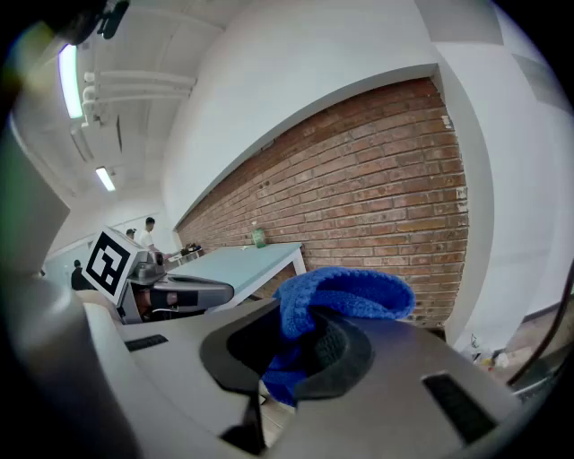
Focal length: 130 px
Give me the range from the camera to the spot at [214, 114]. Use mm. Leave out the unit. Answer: 857
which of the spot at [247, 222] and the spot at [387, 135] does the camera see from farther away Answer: spot at [247, 222]
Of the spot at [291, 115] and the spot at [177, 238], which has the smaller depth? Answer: spot at [291, 115]
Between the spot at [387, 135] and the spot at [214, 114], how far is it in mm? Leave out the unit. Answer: 1269
